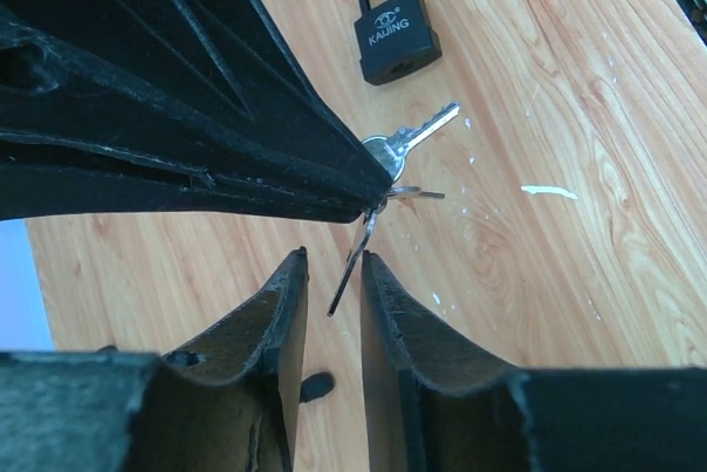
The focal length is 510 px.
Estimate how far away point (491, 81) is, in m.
0.344
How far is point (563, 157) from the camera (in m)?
0.319
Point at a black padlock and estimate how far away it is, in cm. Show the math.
Position in the image: (397, 38)
Edges: (356, 32), (423, 5)
Size in the image = √((423 − 356)² + (32 − 5)²) = 72 px
True size ≈ 5.2 cm
Distance = focal length × true size / size in the image = 510 × 5.2 / 72 = 36.8 cm
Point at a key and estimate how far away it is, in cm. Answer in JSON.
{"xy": [390, 149], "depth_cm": 13.2}
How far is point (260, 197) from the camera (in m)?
0.108
